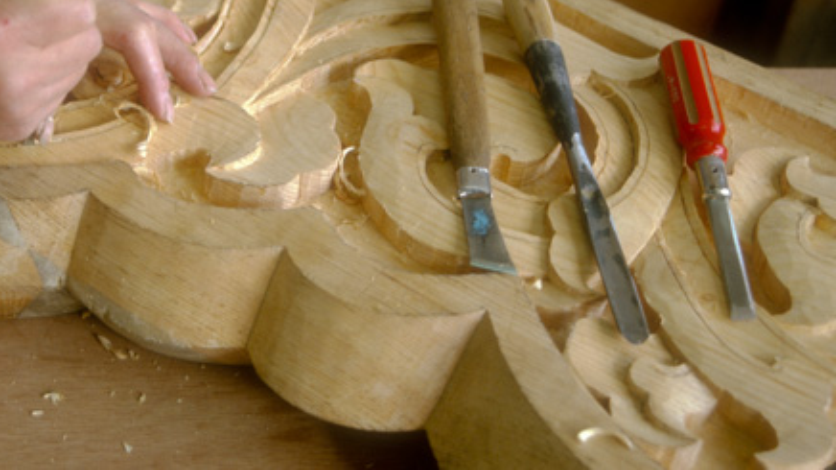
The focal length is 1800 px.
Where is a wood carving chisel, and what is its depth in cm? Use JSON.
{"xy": [570, 137], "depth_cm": 105.4}
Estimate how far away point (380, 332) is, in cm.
98.2
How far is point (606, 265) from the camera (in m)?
0.997
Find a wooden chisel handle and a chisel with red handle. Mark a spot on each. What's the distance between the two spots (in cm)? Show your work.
Wooden chisel handle: at (461, 66), depth ≈ 108.9 cm
Chisel with red handle: at (708, 160), depth ≈ 104.6 cm
Offset in the image plane ≈ 14.9 cm
Depth offset = 108.9 - 104.6 = 4.3 cm
Total distance = sqrt(offset in the image plane^2 + depth offset^2) = sqrt(14.9^2 + 4.3^2) = 15.5 cm
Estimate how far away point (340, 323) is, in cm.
98.9
